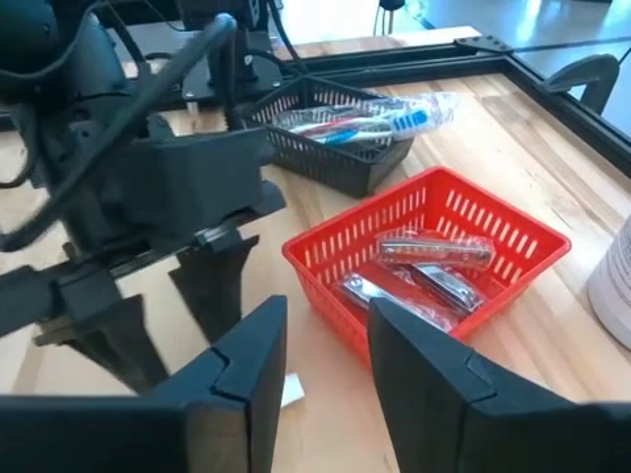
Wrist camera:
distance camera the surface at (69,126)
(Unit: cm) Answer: Approx. 17.3 centimeters.
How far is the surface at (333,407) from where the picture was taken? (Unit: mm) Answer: Approx. 255 millimeters.
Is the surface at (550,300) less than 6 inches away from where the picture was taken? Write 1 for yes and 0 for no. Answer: 0
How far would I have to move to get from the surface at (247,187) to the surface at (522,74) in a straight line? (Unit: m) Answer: Approx. 0.515 meters.
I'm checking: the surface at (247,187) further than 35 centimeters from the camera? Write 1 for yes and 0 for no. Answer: 0
